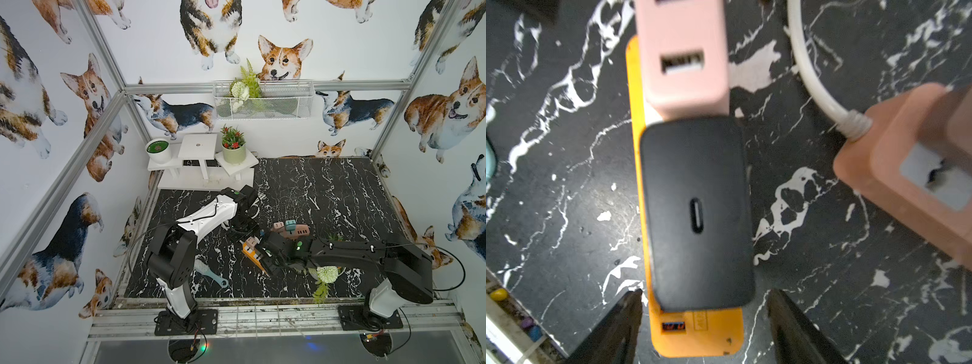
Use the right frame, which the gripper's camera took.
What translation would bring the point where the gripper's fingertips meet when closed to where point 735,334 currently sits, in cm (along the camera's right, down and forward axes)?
(1.3, 2.0, 1.0)

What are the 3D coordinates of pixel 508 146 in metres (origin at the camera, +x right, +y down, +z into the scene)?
(-0.154, -0.024, 0.125)

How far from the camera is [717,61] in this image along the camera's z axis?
0.181ft

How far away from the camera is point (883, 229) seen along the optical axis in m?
0.140

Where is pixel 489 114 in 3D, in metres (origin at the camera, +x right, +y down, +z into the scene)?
(-0.167, -0.044, 0.124)

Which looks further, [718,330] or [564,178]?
[564,178]

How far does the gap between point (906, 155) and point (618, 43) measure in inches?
6.90

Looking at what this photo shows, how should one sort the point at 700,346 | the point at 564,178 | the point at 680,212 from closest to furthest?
1. the point at 680,212
2. the point at 700,346
3. the point at 564,178

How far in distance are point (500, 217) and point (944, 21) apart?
0.311 metres

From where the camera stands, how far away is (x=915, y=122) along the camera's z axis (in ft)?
0.352

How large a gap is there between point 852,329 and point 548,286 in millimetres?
205

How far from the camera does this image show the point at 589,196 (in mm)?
128

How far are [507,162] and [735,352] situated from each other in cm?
18.4

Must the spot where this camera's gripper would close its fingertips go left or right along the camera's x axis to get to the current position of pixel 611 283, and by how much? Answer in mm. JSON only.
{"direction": "left", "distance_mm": 70}

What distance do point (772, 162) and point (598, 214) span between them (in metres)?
0.120

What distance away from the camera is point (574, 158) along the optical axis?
0.419 ft

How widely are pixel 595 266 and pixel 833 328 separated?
16.1cm

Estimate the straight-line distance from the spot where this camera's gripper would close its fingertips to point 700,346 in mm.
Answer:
28

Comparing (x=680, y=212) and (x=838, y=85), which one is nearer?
(x=680, y=212)

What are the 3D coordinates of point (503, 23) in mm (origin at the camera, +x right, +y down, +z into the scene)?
(-155, -103, 124)

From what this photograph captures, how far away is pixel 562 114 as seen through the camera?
0.127 meters

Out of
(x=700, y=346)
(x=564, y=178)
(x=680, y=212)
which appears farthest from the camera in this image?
(x=564, y=178)

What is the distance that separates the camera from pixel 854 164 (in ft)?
0.391

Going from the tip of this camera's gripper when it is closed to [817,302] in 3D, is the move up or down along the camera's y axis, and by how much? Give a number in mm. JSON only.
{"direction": "down", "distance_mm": 20}

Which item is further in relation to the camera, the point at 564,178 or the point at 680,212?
the point at 564,178

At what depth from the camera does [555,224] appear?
0.127 meters

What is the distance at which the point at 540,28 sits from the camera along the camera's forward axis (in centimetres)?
12.6
